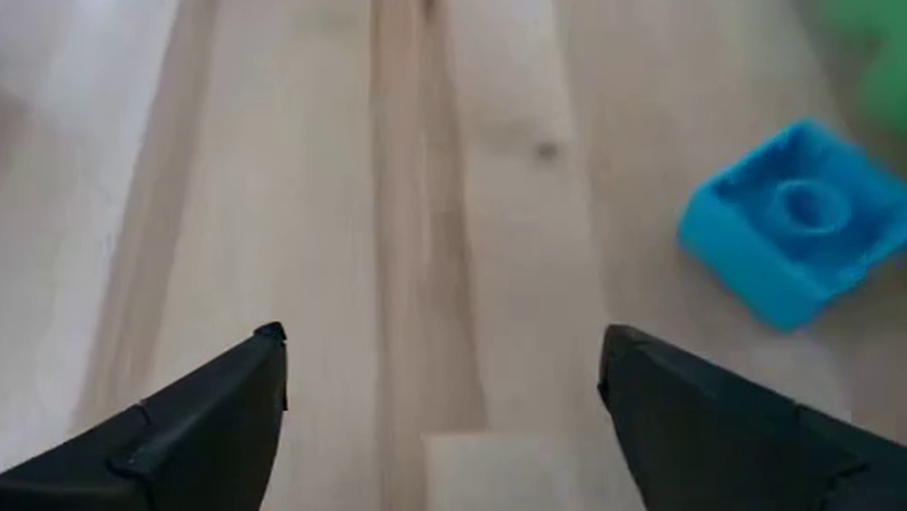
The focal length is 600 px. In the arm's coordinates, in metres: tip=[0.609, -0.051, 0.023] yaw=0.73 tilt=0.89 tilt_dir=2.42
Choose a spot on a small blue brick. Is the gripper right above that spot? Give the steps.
Small blue brick: at (805, 214)
Spot straight below the gripper: (460, 398)
Gap right in the image ≈ 0.074 m
Gap up in the image ≈ 0.029 m
Image right, in the arm's axes = (cos(yaw), sin(yaw)) = (cos(0.73), sin(0.73)) = (0.745, 0.667)
Image up, in the arm's axes = (-sin(yaw), cos(yaw)) = (-0.667, 0.745)
Move = gap right × image right + gap up × image up = 0.074 × (0.745, 0.667) + 0.029 × (-0.667, 0.745) = (0.036, 0.071) m
New position = tip + move = (0.609, -0.051) + (0.036, 0.071) = (0.645, 0.020) m
Distance to move = √(0.036² + 0.071²) = 0.080 m
Lined up (within 0.02 m)? 0.080 ≥ 0.02, so no
